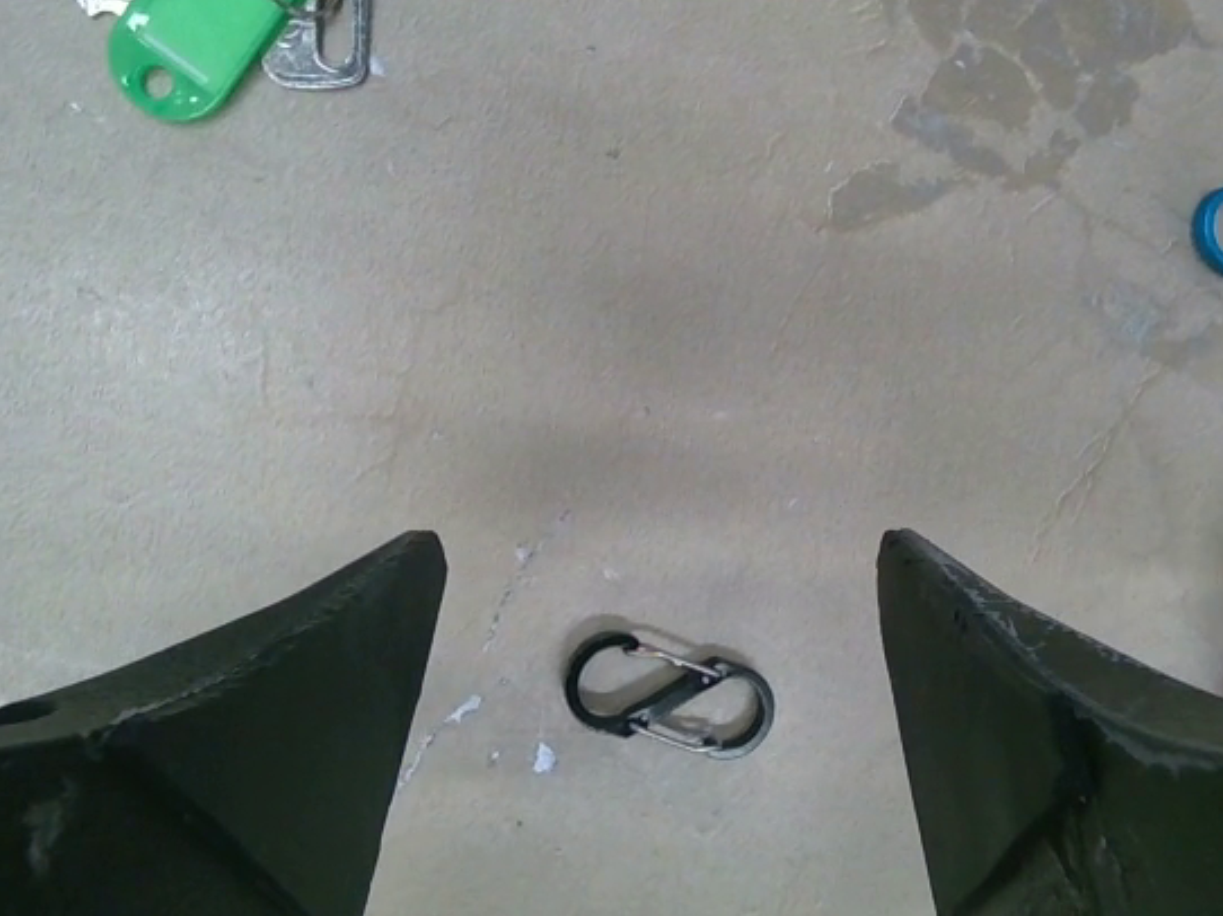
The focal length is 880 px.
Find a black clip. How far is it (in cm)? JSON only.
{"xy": [641, 716], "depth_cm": 19.9}
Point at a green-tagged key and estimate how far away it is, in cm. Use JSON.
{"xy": [210, 5], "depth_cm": 16.4}
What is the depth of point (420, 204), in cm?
18.3
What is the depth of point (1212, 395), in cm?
24.0
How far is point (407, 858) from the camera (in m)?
0.192
